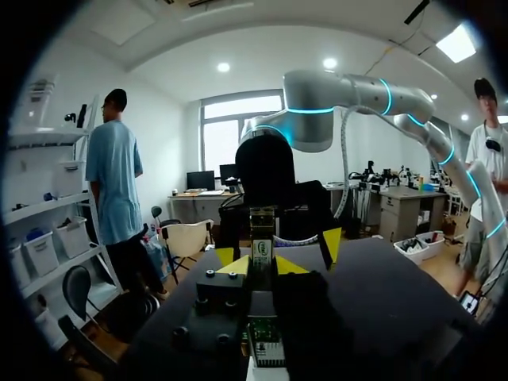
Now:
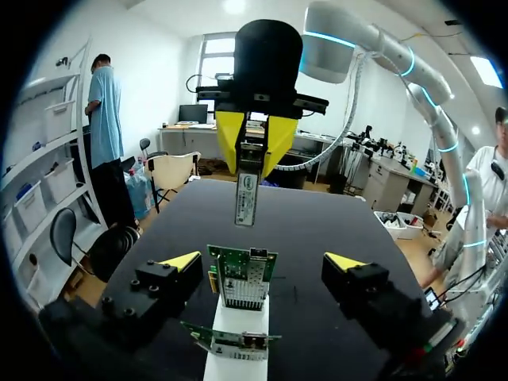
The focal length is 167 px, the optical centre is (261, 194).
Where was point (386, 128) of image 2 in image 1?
[386, 157]
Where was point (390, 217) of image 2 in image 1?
[410, 243]
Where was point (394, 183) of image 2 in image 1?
[407, 208]
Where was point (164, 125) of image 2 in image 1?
[174, 192]
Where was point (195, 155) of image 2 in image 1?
[208, 223]
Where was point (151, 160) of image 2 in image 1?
[164, 229]
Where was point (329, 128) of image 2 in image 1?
[333, 174]
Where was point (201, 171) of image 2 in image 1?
[215, 237]
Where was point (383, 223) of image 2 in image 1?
[405, 251]
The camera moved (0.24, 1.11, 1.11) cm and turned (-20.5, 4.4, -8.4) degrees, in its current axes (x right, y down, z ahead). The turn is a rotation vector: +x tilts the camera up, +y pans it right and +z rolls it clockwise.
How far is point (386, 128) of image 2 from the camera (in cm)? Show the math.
Match in image 1: (386, 157)
Lens distortion: too large to triangulate
Estimated depth ≈ 223.5 cm
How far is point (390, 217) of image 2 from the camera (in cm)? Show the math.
Match in image 1: (410, 243)
Lens distortion: too large to triangulate
Estimated depth ≈ 151.6 cm
